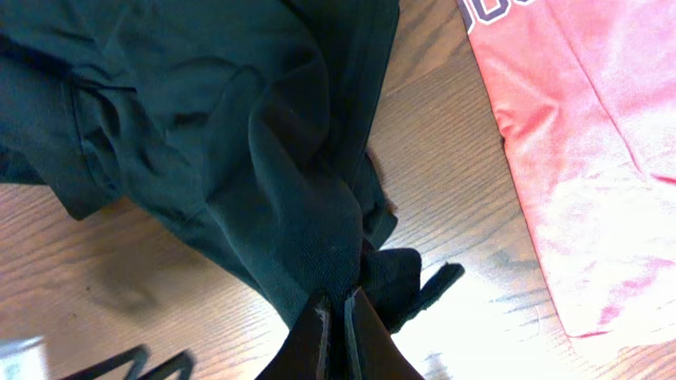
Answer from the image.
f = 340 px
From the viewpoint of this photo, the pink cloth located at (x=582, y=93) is 29.7 cm away.
